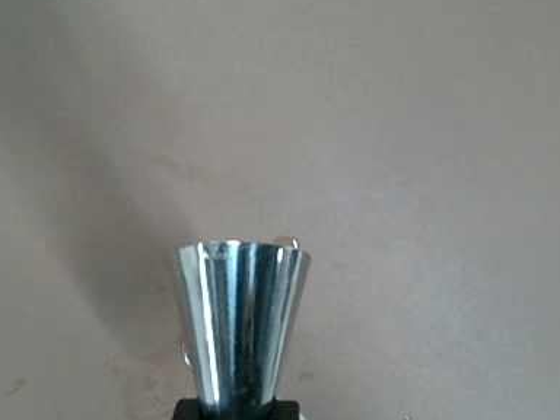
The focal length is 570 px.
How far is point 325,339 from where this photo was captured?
0.374 metres

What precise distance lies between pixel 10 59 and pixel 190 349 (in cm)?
24.9

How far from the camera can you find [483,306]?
14.95 inches

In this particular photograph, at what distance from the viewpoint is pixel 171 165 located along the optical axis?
0.340 m

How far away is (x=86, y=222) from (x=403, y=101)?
20.5 centimetres

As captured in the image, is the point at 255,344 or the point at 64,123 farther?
the point at 64,123

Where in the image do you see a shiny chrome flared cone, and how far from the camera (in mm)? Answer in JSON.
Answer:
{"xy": [238, 324], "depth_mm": 135}

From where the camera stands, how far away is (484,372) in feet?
1.284

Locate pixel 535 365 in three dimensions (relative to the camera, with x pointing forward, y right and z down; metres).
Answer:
(0.393, 0.180, 0.110)

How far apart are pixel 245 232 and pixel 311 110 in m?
0.085

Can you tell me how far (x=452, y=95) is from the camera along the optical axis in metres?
0.347

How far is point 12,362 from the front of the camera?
0.357 meters

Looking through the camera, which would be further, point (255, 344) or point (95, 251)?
point (95, 251)

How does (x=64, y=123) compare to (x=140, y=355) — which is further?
(x=140, y=355)

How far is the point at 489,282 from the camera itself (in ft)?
1.233

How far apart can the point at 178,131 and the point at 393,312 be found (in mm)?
181

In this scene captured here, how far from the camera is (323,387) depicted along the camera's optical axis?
38.2 cm

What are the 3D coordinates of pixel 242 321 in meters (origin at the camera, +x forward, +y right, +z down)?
(0.135, -0.009, 0.027)
